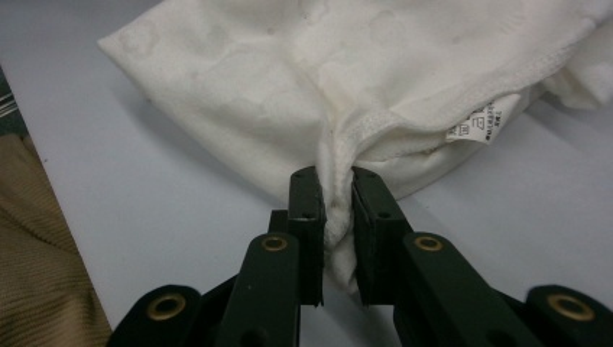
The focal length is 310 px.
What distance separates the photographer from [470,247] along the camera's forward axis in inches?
4.07

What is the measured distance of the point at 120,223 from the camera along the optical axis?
0.116 meters

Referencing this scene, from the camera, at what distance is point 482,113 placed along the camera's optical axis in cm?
8.7

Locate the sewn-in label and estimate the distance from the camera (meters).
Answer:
[476,126], 0.086 meters

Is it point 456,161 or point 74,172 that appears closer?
point 456,161

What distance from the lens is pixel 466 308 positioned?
5.1cm

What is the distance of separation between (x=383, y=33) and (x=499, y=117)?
43mm

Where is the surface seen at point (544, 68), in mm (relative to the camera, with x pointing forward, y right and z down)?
(89, 68, -30)

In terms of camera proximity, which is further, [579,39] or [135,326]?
[579,39]

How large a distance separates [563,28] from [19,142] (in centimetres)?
36.1

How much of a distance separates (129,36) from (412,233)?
0.104 m

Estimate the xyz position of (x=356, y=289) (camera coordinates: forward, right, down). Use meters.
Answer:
(0.086, 0.014, 0.032)

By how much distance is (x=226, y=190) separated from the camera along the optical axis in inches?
4.59

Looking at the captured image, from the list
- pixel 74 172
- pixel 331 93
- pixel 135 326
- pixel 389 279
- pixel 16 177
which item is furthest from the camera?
pixel 16 177

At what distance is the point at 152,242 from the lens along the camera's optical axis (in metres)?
0.112

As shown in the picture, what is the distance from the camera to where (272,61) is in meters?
0.098

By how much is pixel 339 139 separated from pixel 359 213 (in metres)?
0.023

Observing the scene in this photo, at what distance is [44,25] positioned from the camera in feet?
0.588
